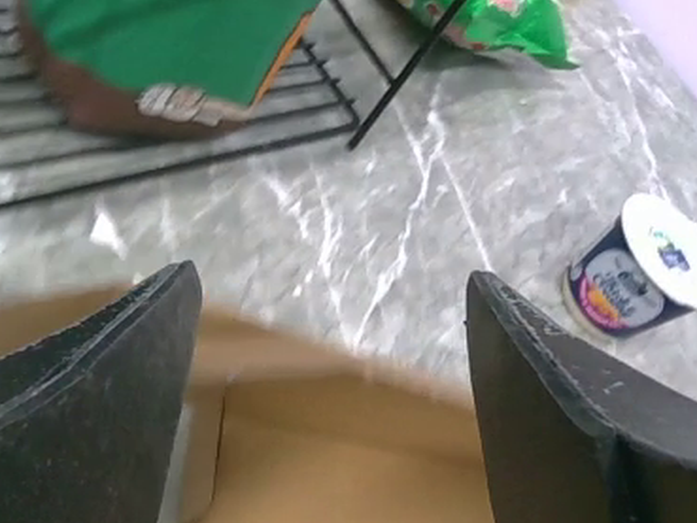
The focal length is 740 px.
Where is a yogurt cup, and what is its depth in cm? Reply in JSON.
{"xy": [652, 272], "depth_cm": 38.3}
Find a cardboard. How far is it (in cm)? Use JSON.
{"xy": [333, 512], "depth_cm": 29.3}
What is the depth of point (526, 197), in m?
0.478
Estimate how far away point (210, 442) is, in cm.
27.5
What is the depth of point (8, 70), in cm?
33.3
